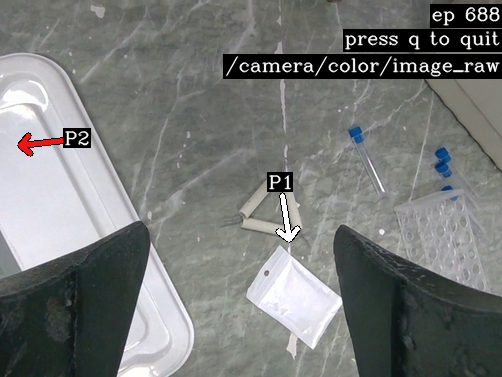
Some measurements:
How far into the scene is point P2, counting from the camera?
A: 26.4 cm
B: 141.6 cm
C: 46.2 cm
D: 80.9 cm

A

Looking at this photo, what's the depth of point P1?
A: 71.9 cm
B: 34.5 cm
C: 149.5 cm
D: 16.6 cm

B

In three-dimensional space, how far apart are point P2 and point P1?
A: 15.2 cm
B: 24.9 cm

B

